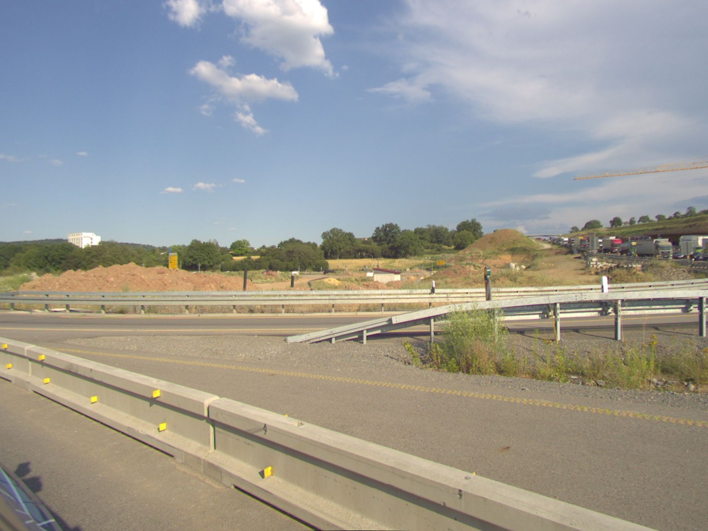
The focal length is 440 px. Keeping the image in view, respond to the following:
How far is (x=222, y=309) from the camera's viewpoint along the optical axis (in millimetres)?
21166

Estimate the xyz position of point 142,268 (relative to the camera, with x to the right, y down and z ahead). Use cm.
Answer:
(-2783, 41, 5858)

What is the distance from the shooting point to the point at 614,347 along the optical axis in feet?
29.2

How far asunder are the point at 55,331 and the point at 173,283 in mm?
42790

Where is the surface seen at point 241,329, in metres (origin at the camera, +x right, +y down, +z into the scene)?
(-3.06, 1.70, 12.12)

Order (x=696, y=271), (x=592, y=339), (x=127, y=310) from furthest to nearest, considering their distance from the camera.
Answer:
(x=696, y=271)
(x=127, y=310)
(x=592, y=339)

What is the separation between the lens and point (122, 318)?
17.2m

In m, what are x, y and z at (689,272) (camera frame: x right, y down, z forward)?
(40.00, 0.84, 52.12)

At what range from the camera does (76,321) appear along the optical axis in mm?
15703

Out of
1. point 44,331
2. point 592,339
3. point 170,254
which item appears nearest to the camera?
point 592,339

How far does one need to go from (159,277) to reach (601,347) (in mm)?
52692

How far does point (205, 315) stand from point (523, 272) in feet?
115

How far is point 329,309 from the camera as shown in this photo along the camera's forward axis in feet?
64.1

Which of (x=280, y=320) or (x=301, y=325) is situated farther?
(x=280, y=320)

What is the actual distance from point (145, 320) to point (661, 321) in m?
16.2

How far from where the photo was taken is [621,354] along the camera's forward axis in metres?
8.69

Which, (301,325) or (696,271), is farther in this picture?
(696,271)

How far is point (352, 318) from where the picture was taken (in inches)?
632

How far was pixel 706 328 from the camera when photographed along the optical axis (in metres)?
9.50

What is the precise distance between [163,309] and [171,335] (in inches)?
426

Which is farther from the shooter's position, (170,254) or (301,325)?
(170,254)

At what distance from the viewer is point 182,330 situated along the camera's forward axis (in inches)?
474

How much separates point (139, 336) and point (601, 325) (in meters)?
11.4
